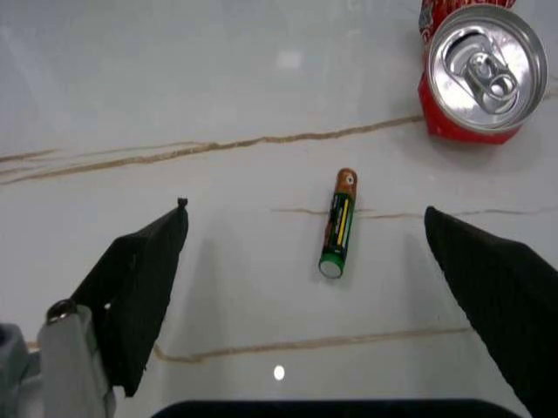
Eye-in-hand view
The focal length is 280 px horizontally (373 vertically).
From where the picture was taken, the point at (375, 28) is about twenty-four centimetres away.
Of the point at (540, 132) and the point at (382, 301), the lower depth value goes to the point at (382, 301).
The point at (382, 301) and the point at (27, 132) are twenty-five centimetres apart.
